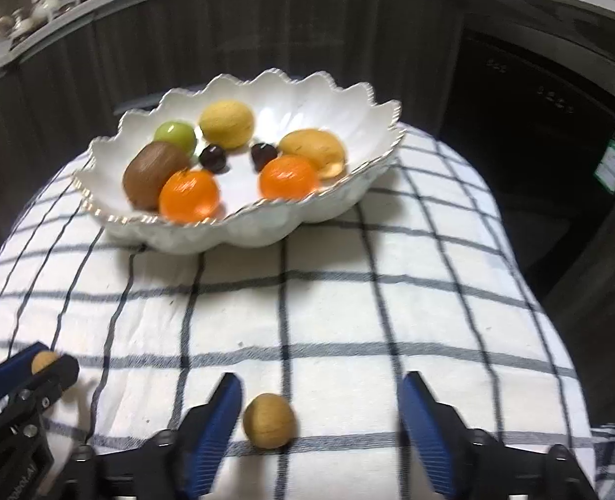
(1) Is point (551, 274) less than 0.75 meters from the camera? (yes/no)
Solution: yes
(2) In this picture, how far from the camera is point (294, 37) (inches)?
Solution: I'd say 26.0 inches.
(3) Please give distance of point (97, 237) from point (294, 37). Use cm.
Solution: It's about 70.6 centimeters.
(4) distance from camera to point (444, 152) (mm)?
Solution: I'd say 340 millimeters.
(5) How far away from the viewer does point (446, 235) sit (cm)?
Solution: It's 23.4 centimeters away.
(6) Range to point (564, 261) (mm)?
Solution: Roughly 357 millimeters.
